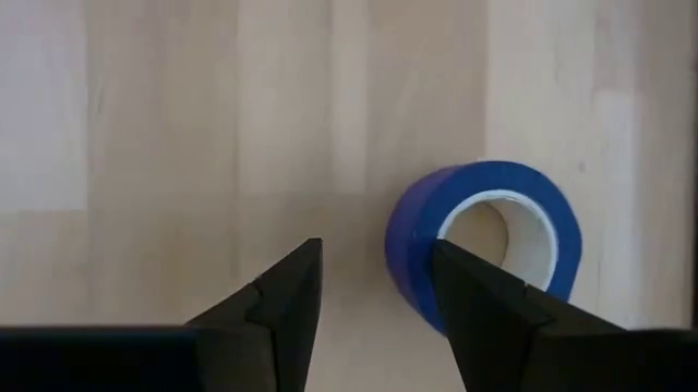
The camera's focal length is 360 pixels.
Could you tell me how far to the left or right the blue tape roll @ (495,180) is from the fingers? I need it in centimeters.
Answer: right 3.5 cm
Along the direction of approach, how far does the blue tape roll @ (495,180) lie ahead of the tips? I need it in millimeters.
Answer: 9 mm
